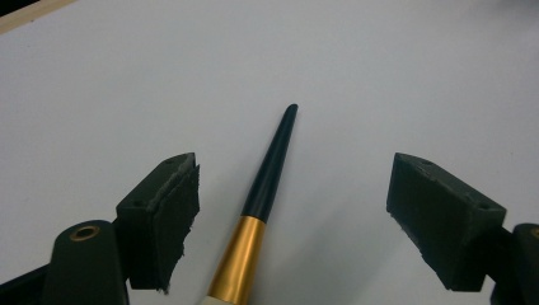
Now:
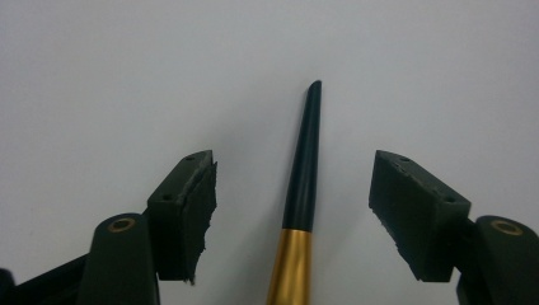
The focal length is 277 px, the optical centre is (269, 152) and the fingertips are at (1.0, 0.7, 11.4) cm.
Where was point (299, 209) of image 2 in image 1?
[258, 200]
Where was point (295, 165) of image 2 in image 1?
[262, 166]
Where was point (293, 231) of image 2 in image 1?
[248, 219]
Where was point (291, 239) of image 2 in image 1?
[246, 224]
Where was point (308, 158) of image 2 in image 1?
[274, 161]
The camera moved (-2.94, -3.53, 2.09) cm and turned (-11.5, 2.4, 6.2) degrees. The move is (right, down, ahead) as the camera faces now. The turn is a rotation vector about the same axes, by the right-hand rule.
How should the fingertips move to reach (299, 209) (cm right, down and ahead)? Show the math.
Match in image 1: (258, 200)
Lens distortion: small
With the camera's turn undone = (258, 200) rotated by (11.5, -2.4, -6.2) degrees = (249, 146)
Disparity in y = 146 - 209 = -63 px
Pixels from centre = 146 - 152 = -6 px
Depth = (focal length * move down - pixels from centre * move ahead) / disparity = (277 * (-3.53) - (-6) * 2.09) / (-63) = (-977.81 - (-12.54)) / (-63) = -965.27 / (-63) = 15.3 cm
Right of the camera = (x - centre x) * depth / focal length = (299 - 269) * 15.3 / 277 = 1.7 cm
Down from the camera = (y - centre y) * depth / focal length = (209 - 152) * 15.3 / 277 = 3.1 cm
Offset = (right, down, depth) - fingertips = (1.7, 3.1, 15.3) - (1.0, 0.7, 11.4) = (0.7, 2.4, 3.9) cm
If I closed now, would that point be between the fingertips? no
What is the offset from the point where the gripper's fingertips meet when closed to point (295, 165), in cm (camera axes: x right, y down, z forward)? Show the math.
Match in image 1: (262, 166)
Lens distortion: small
With the camera's turn undone = (262, 166) rotated by (11.5, -2.4, -6.2) degrees = (249, 111)
Disparity in y = 111 - 165 = -54 px
Pixels from centre = 111 - 152 = -41 px
Depth = (focal length * move down - pixels from centre * move ahead) / disparity = (277 * (-3.53) - (-41) * 2.09) / (-54) = (-977.81 - (-85.69)) / (-54) = -892.12 / (-54) = 16.5 cm
Right of the camera = (x - centre x) * depth / focal length = (295 - 269) * 16.5 / 277 = 1.5 cm
Down from the camera = (y - centre y) * depth / focal length = (165 - 152) * 16.5 / 277 = 0.8 cm
Offset = (right, down, depth) - fingertips = (1.5, 0.8, 16.5) - (1.0, 0.7, 11.4) = (0.5, 0.1, 5.1) cm
If I closed now, would that point be between the fingertips? no
